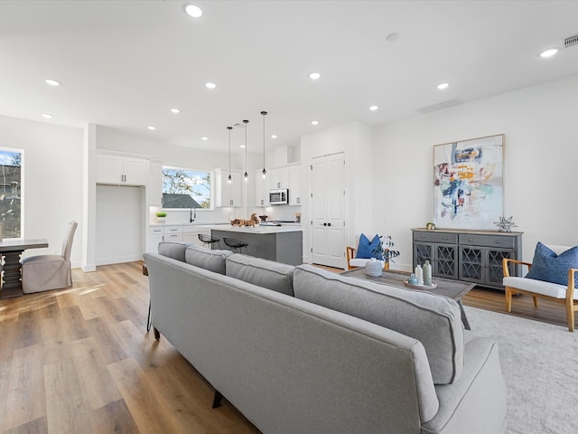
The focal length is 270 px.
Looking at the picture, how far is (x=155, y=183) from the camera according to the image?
6.62m

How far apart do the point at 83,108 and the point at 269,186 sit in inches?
169

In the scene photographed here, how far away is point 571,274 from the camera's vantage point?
8.68 feet

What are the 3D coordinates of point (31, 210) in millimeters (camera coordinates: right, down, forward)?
(-4956, -130, 5266)

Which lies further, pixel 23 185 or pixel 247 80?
pixel 23 185

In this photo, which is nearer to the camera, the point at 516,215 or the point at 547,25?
the point at 547,25

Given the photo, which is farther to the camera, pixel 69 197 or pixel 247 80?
pixel 69 197

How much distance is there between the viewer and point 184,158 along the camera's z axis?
7375 mm

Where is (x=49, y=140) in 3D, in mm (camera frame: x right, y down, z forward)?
(-4776, -1520, 5457)

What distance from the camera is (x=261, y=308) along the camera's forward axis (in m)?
1.26

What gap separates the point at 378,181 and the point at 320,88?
8.35ft

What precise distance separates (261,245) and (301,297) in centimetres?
362

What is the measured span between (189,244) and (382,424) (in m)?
2.03

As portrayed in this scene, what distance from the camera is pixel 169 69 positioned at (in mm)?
3414

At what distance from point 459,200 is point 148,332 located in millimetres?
4866

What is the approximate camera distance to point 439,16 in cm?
253

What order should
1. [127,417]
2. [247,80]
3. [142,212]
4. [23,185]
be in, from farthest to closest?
[142,212] → [23,185] → [247,80] → [127,417]

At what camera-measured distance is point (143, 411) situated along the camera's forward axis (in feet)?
5.44

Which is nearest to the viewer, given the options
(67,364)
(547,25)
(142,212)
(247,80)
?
(67,364)

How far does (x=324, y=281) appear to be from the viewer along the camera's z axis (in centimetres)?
123

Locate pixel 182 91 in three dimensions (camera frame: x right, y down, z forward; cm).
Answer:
(-157, -185, 405)

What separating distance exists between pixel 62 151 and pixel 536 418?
769 centimetres

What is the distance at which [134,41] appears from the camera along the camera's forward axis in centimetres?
286
